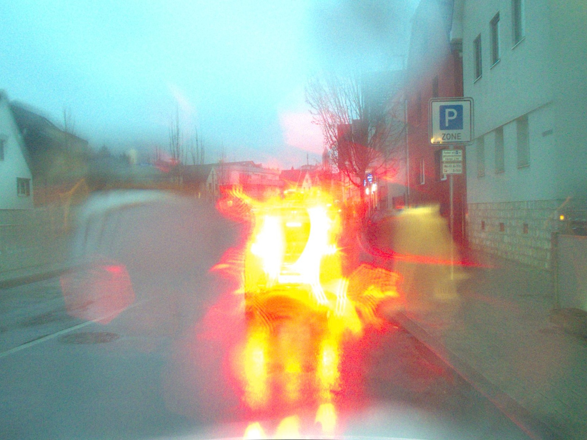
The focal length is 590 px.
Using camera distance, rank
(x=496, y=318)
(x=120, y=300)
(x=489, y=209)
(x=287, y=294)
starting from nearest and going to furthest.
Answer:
(x=496, y=318) < (x=287, y=294) < (x=120, y=300) < (x=489, y=209)

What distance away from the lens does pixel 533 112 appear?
44.4 feet

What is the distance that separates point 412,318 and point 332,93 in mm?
11498

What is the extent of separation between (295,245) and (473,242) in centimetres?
1166

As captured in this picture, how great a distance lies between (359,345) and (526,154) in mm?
9508

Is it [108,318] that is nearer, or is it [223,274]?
[108,318]

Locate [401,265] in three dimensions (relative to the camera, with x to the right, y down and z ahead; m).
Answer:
(2.42, 0.97, 13.23)

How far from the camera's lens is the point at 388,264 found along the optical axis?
13.3m

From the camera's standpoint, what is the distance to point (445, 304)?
373 inches

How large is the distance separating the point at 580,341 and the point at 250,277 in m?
5.01

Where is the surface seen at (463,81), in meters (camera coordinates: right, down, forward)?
(5.98, -4.63, 20.79)

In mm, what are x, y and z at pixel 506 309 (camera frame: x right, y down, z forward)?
(3127, 1253, 8704)

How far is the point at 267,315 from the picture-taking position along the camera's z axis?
9.44 meters

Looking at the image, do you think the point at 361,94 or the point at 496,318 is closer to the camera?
the point at 496,318

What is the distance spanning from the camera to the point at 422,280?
1228 centimetres

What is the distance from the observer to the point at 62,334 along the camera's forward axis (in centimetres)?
752

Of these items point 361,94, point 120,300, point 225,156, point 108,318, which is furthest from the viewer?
point 225,156

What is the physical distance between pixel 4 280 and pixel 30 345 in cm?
617

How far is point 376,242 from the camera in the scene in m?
13.5

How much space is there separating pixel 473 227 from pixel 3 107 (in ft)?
115

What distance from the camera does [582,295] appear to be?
6822mm

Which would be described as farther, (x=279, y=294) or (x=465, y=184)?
(x=465, y=184)

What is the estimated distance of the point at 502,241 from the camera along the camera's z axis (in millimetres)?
16268
